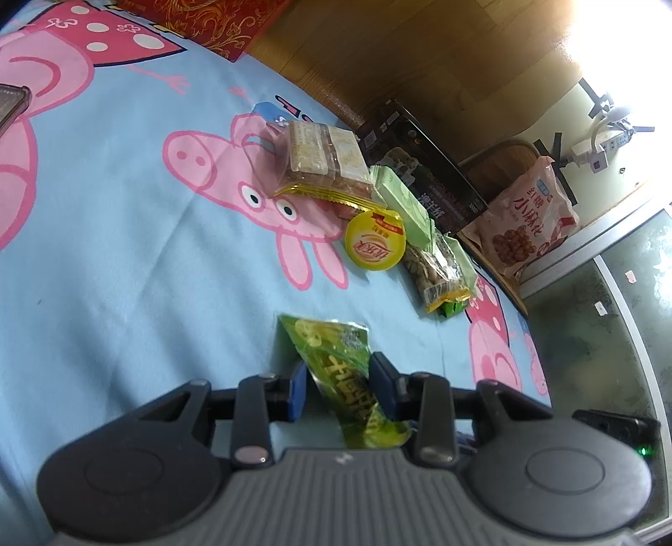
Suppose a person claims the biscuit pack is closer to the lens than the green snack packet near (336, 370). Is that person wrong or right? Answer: Wrong
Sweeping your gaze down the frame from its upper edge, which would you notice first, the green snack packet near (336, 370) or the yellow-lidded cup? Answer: The yellow-lidded cup
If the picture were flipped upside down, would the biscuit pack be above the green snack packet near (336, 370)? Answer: No
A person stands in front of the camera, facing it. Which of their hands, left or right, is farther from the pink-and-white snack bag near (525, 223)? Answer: Right
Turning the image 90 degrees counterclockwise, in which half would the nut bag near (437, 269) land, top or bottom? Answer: Top
